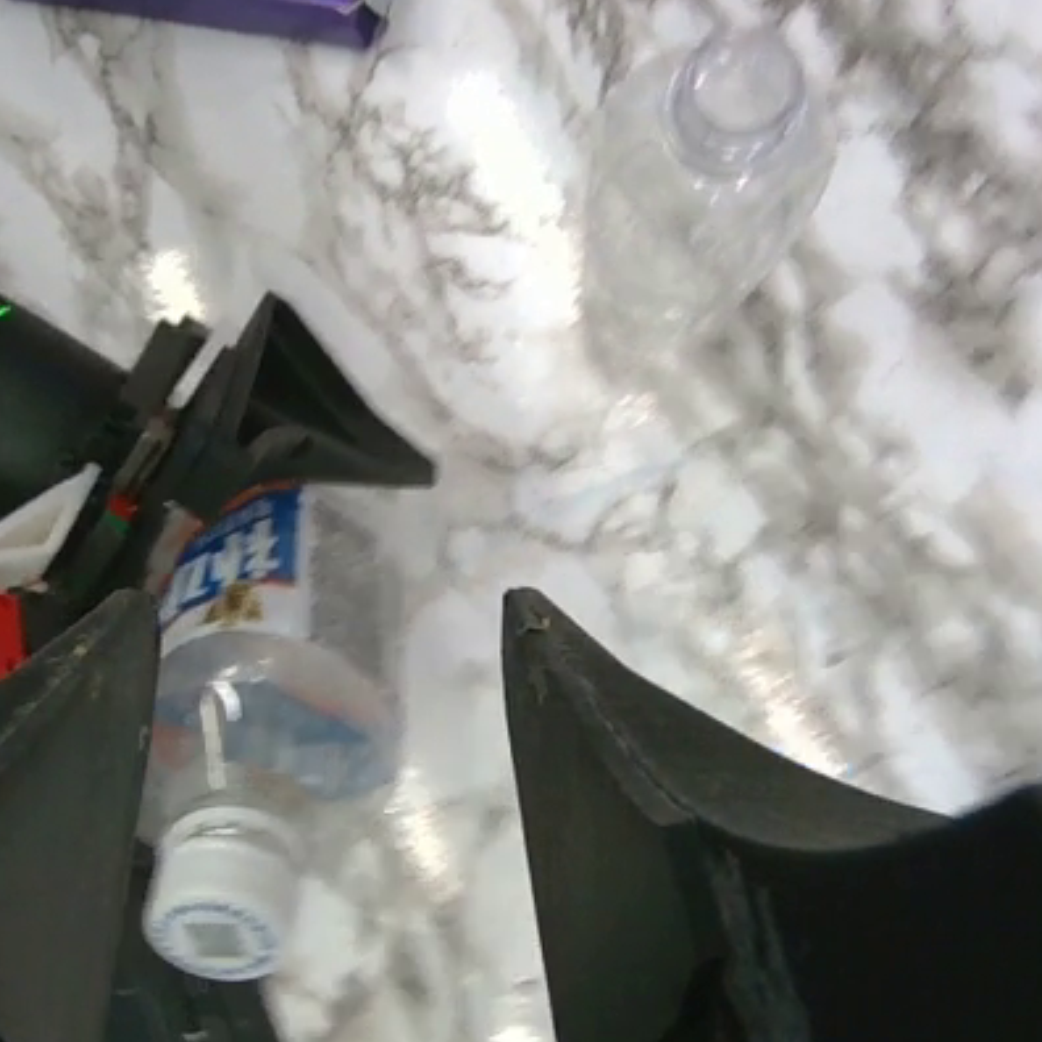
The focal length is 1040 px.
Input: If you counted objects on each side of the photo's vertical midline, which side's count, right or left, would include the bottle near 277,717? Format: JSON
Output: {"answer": "left"}
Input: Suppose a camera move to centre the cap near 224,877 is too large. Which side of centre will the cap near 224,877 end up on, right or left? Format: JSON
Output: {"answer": "right"}
